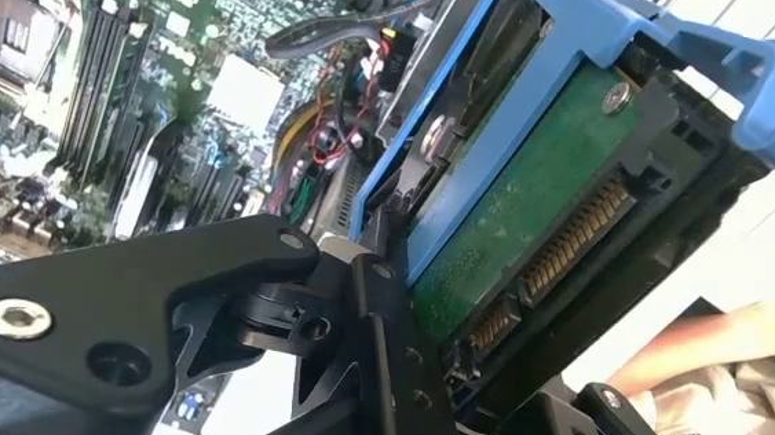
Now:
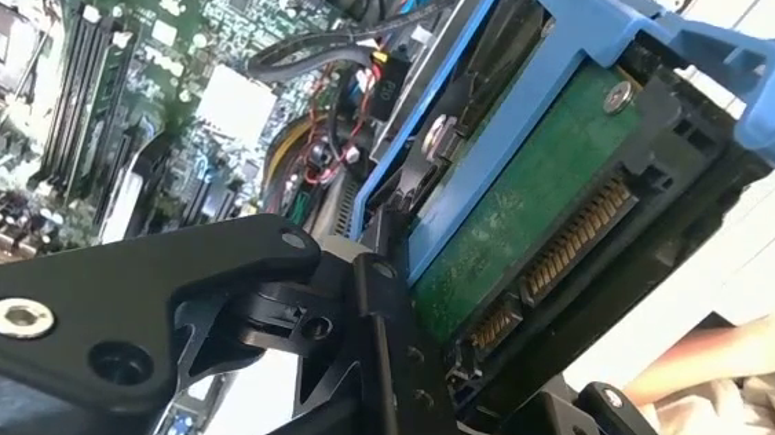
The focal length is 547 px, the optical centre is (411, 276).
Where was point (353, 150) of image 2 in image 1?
[357, 137]
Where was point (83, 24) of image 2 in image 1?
[101, 15]
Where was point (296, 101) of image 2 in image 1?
[303, 89]
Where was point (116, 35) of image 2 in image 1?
[132, 25]
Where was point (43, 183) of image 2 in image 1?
[59, 169]
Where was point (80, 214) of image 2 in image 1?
[93, 199]
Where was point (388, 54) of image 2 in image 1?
[396, 30]
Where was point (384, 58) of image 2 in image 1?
[393, 34]
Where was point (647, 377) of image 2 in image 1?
[642, 364]
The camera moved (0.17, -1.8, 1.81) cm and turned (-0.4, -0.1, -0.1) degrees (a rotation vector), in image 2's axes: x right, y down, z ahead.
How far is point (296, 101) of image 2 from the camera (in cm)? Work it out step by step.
Match in image 1: (303, 89)
Lens distortion: small
With the camera's turn undone = (303, 89) rotated by (0.4, 0.1, 0.1) degrees = (304, 85)
Disparity in y = 85 − 101 = -16 px
Pixels from centre = 85 − 276 = -191 px
Depth = (focal length × move down − pixels from centre × move ahead) / disparity = (547 × (-1.8) − (-191) × 1.81) / (-16) = (-984.6 − (-345.71)) / (-16) = -638.89 / (-16) = 39.9 cm
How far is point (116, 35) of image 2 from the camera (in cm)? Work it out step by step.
Match in image 1: (132, 25)
Lens distortion: small
With the camera's turn undone = (132, 25) rotated by (0.4, 0.1, 0.1) degrees = (133, 20)
Disparity in x = 133 − 116 = 17 px
Pixels from centre = 133 − 411 = -278 px
Depth = (focal length × move right − pixels from centre × move ahead) / disparity = (547 × 0.17 − (-278) × 1.81) / 17 = (92.99 − (-503.18)) / 17 = 596.17 / 17 = 35.1 cm
